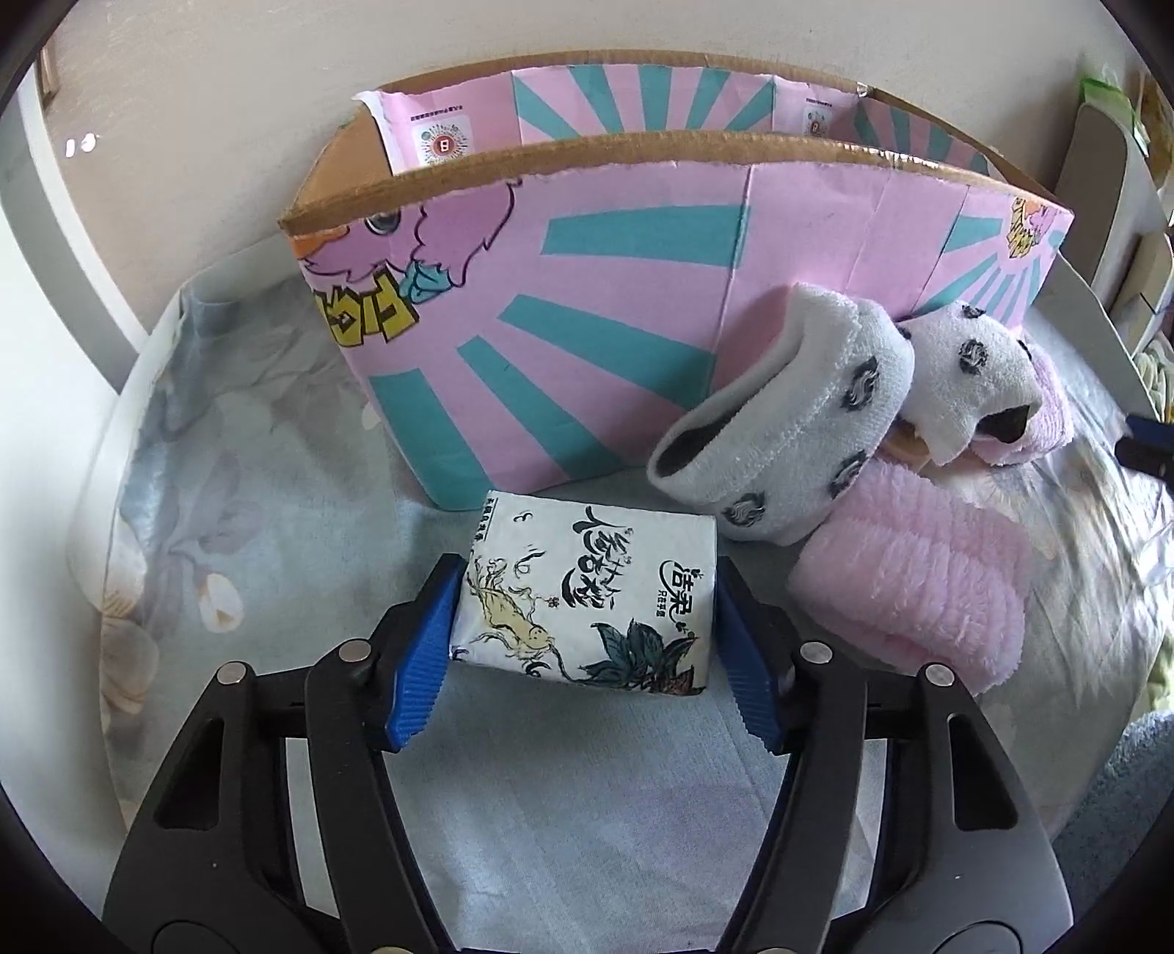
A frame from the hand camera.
Quick check: width of the tissue pack? In mm, please. Answer in JSON. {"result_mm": 62}
Guess how far the tissue pack is from the lens. In mm, please. Answer in JSON. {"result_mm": 106}
Calculate the distance from the tissue pack at pixel (584, 595) to the open cardboard box at pixel (624, 316). In mm, please. Answer in JSON. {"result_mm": 67}
